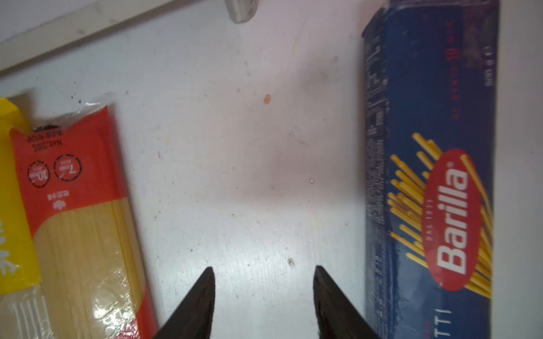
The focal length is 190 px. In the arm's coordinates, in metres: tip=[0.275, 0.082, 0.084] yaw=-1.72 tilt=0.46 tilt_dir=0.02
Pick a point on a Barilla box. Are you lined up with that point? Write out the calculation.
Barilla box: pixel (430, 43)
Spot straight below the gripper: (271, 230)
Offset right in the image ≈ 0.102 m
Offset up in the image ≈ 0.126 m
Image right, in the arm's axes = (cos(yaw), sin(yaw)) = (cos(-1.72), sin(-1.72)) = (-0.149, -0.989)
Image up, in the arm's axes = (-sin(yaw), cos(yaw)) = (0.989, -0.149)
Move = offset right × image right + offset up × image up = 0.102 × (-0.149, -0.989) + 0.126 × (0.989, -0.149) = (0.109, -0.120) m
Goal = tip + move = (0.275, 0.082) + (0.109, -0.120) = (0.384, -0.038) m
Length of the move = √(0.109² + (-0.120)²) = 0.162 m
Lined up (within 0.02 m)? 0.162 ≥ 0.02, so no
